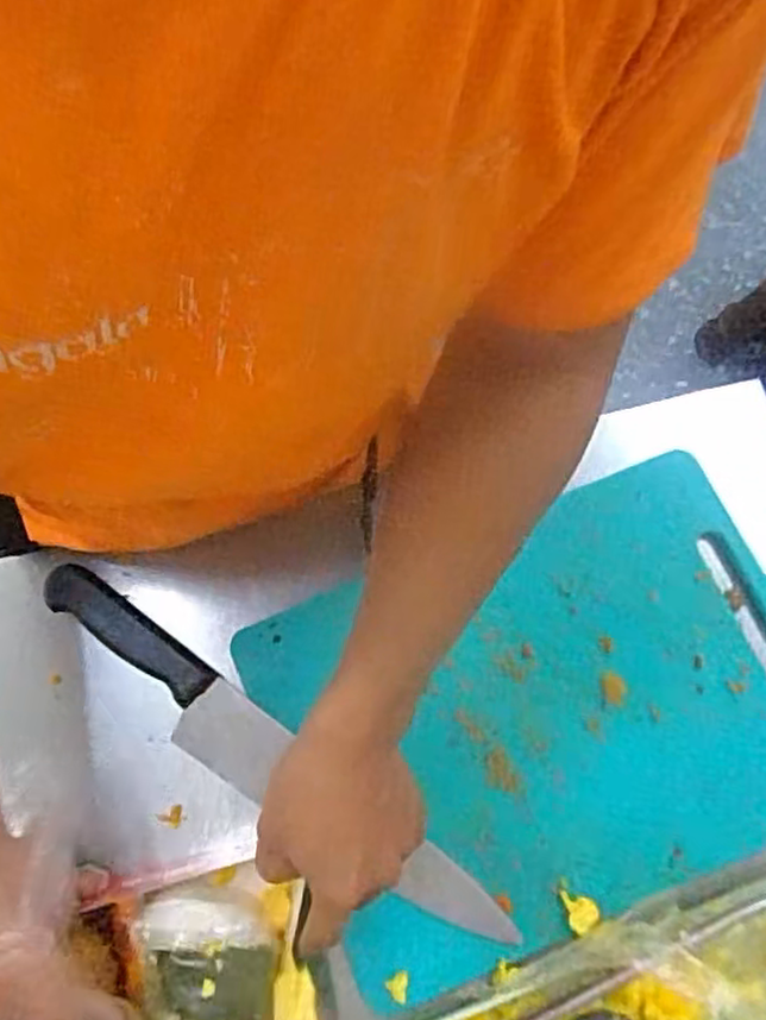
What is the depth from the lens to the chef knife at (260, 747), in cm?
53.8
